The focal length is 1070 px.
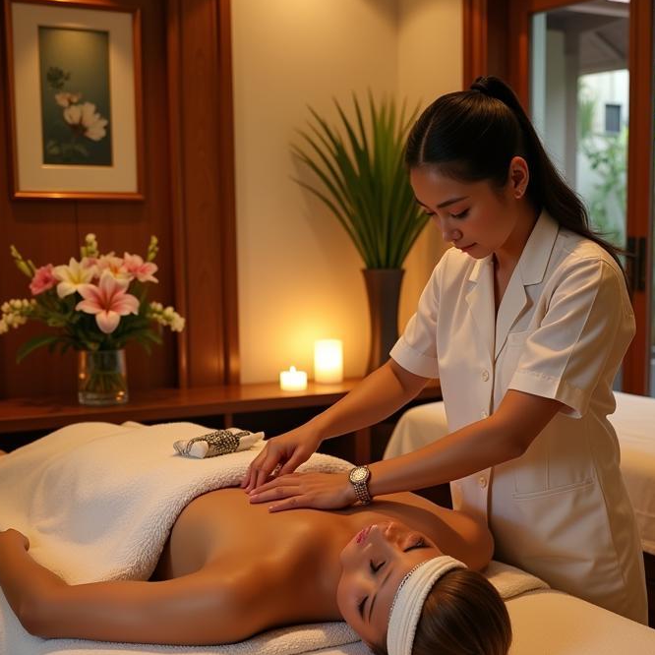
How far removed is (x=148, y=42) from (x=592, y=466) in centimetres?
276

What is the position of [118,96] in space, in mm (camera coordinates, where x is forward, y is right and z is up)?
(3939, -756, 835)

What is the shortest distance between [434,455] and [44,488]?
99 cm

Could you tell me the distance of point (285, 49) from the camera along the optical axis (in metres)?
4.19

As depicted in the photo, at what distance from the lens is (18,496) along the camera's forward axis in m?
2.40

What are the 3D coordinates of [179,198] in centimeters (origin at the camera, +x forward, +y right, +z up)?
(400, -55, 48)

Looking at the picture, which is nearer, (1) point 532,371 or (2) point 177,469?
(1) point 532,371

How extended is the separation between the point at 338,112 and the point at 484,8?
710 mm

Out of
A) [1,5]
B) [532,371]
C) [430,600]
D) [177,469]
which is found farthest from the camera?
[1,5]

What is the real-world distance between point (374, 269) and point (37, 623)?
2.67 meters

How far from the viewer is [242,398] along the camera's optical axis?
3812 mm

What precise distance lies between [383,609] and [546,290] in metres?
0.62

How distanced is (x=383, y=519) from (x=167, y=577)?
1.43 feet

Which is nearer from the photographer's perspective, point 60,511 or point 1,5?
point 60,511

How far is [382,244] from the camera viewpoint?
13.5 ft

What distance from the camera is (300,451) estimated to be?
1.97 metres

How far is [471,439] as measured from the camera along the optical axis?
1719 mm

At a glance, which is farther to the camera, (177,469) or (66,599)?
(177,469)

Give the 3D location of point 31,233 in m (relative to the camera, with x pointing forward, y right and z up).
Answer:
(3.87, -1.05, 0.33)

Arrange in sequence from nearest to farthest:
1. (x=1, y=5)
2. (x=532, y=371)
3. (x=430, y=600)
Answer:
(x=430, y=600) → (x=532, y=371) → (x=1, y=5)

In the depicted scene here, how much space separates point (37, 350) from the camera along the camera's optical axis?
3.91 metres

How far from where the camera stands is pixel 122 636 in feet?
5.23

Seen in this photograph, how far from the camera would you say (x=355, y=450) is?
13.2 ft
